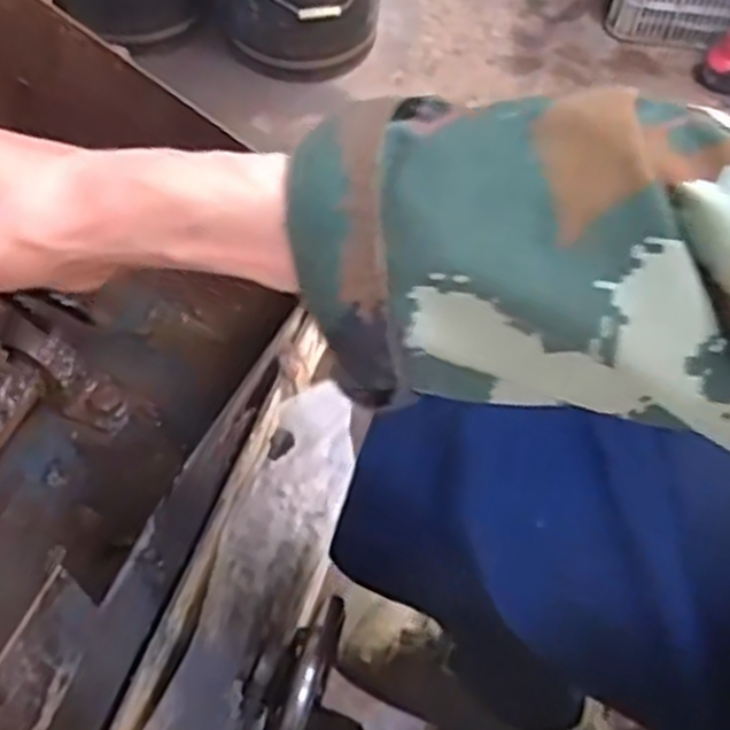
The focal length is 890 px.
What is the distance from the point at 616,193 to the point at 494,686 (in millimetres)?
443

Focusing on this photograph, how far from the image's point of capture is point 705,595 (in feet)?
1.19

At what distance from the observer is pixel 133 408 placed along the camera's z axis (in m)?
0.59

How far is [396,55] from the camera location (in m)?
1.89

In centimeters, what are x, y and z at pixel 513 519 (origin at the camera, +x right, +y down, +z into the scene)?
(6.2, 6.4, 38.7)

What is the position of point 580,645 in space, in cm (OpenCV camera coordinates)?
(8.9, 11.7, 39.5)

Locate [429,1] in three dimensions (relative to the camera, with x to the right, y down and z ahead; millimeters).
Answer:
(150, -841, 2010)

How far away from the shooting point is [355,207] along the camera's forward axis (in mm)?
293

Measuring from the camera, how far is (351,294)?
29.5 cm

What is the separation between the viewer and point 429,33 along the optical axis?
195.0 centimetres

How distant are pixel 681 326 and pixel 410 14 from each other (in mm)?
1876

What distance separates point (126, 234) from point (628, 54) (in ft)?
6.05

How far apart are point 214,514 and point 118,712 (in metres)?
0.11

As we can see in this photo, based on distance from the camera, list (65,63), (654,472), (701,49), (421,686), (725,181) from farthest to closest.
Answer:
(701,49)
(421,686)
(65,63)
(654,472)
(725,181)

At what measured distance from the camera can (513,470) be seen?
1.241ft

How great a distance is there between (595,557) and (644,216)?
16.0cm

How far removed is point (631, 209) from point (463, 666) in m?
0.44

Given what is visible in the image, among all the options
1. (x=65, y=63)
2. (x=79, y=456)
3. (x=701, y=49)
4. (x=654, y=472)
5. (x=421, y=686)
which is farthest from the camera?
(x=701, y=49)

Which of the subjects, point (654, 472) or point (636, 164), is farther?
point (654, 472)

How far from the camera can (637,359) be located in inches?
11.00

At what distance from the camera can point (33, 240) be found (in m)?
0.29

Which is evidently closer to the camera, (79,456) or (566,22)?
(79,456)
